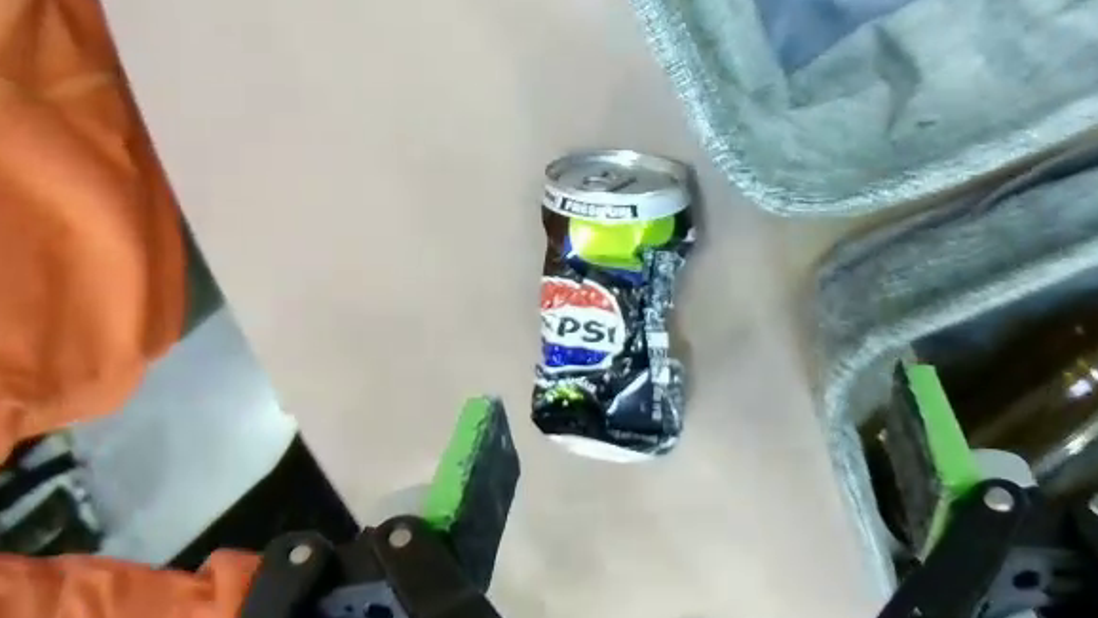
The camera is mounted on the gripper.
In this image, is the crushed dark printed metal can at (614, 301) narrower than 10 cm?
yes
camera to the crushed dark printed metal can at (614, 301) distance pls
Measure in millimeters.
Depth: 262 mm.
